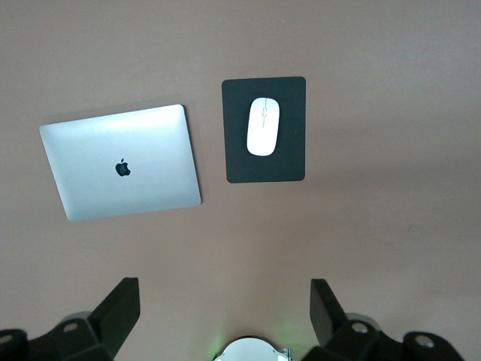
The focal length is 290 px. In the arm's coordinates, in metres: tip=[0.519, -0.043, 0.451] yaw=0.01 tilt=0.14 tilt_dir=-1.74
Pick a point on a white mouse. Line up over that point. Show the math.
White mouse: at (263, 128)
Going straight down, the gripper lands at: (243, 163)
Error right in the picture: about 0.040 m
Error up in the picture: about 0.075 m
Picture right, in the arm's axes = (cos(yaw), sin(yaw)) = (cos(0.01), sin(0.01)) = (1.000, 0.010)
Picture up, in the arm's axes = (-sin(yaw), cos(yaw)) = (-0.010, 1.000)
Move = error right * picture right + error up * picture up = 0.040 * (1.000, 0.010) + 0.075 * (-0.010, 1.000) = (0.039, 0.075) m
New position = tip + move = (0.519, -0.043) + (0.039, 0.075) = (0.558, 0.032) m
Distance to move = sqrt(0.039^2 + 0.075^2) = 0.085 m
Lined up before the move (within 0.02 m)? 0.085 >= 0.02, so no
